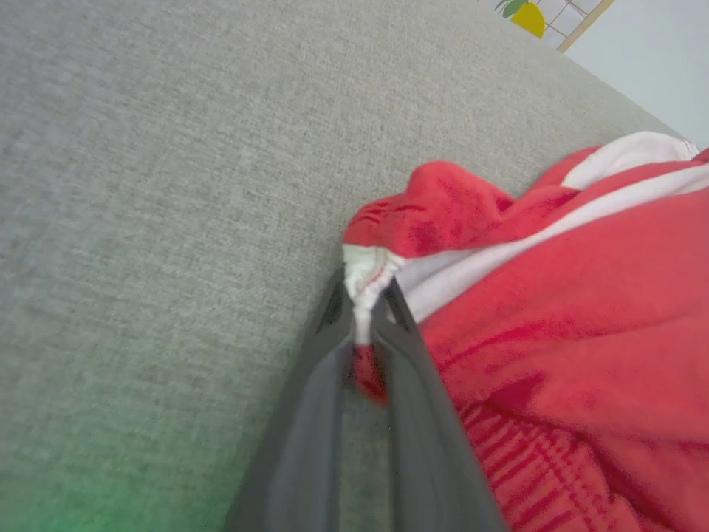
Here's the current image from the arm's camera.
Give me the depth of point x=466, y=470. No need to be exact.
55 mm
From where the camera is, is point x=672, y=244 the more distant one compared to point x=160, y=258?
yes
Estimate the distance that separates point x=672, y=244 and point x=160, y=258. No need to be exact.
195 mm
Which one's nearer, point x=591, y=176 or point x=204, y=458?
point x=204, y=458
Report the depth value at point x=82, y=417. No need to be exact.
64 mm
Given 30 mm, is point x=130, y=502 nearer the camera than that?
no
How far is point x=130, y=502 from point x=82, y=417? No need to be exact.
18 mm
